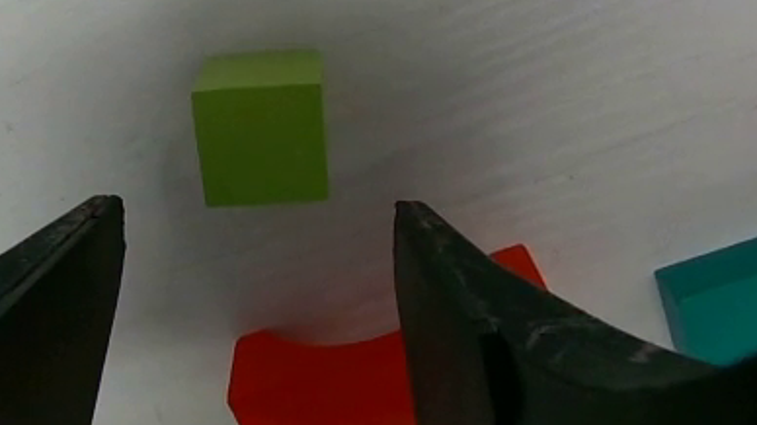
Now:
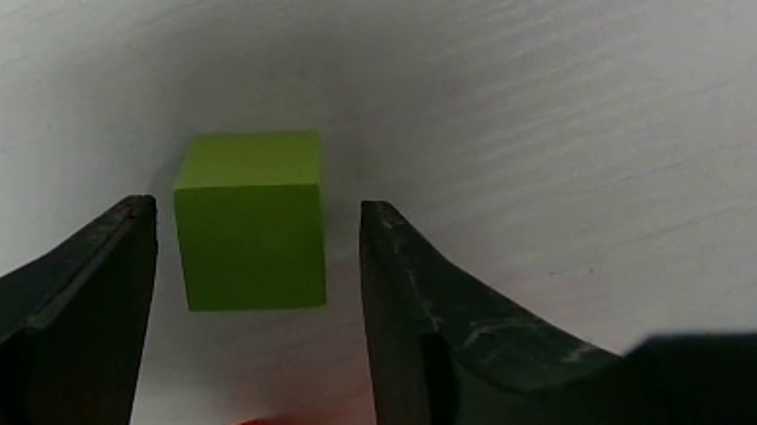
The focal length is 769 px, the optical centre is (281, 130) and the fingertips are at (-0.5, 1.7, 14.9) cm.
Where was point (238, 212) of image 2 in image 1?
[248, 115]
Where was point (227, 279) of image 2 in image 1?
[241, 175]
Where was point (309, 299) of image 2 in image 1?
[316, 192]
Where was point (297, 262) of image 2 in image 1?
[303, 157]
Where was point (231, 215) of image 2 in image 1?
[241, 117]
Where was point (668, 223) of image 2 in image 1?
[640, 131]
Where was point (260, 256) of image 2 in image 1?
[270, 154]
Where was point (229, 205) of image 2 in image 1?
[239, 108]
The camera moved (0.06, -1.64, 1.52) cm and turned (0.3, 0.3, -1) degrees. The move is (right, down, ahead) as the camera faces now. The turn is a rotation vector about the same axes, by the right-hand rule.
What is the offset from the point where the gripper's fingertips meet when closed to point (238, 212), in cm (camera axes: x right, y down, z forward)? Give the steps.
In image 1: (248, 115)
Lens distortion: small
Without the rotation = (248, 115) rotated by (-0.3, -0.3, 1) degrees = (244, 118)
Disparity in y = 118 − 212 = -94 px
Pixels from centre = 118 − 130 = -12 px
Depth = (focal length × move down − pixels from centre × move ahead) ÷ disparity = (769 × (-1.64) − (-12) × 1.52) ÷ (-94) = (-1261.16 − (-18.24)) ÷ (-94) = -1242.92 ÷ (-94) = 13.2 cm
Right of the camera = (x − centre x) × depth ÷ focal length = (238 − 281) × 13.2 ÷ 769 = -0.7 cm
Down from the camera = (y − centre y) × depth ÷ focal length = (212 − 130) × 13.2 ÷ 769 = 1.4 cm
From the fingertips = (right, down, depth) − fingertips = (-0.7, 1.4, 13.2) − (-0.5, 1.7, 14.9) = (-0.2, -0.3, -1.7) cm
Would closing now pinch that exact spot? maybe
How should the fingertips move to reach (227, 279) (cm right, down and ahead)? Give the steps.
In image 1: (241, 175)
Lens distortion: small
Without the rotation = (241, 175) rotated by (-0.3, -0.3, 1) degrees = (236, 178)
Disparity in y = 178 − 279 = -101 px
Pixels from centre = 178 − 130 = 48 px
Depth = (focal length × move down − pixels from centre × move ahead) ÷ disparity = (769 × (-1.64) − 48 × 1.52) ÷ (-101) = (-1261.16 − 72.96) ÷ (-101) = -1334.12 ÷ (-101) = 13.2 cm
Right of the camera = (x − centre x) × depth ÷ focal length = (227 − 281) × 13.2 ÷ 769 = -0.9 cm
Down from the camera = (y − centre y) × depth ÷ focal length = (279 − 130) × 13.2 ÷ 769 = 2.6 cm
From the fingertips = (right, down, depth) − fingertips = (-0.9, 2.6, 13.2) − (-0.5, 1.7, 14.9) = (-0.4, 0.9, -1.7) cm
Would closing now pinch that exact spot? yes
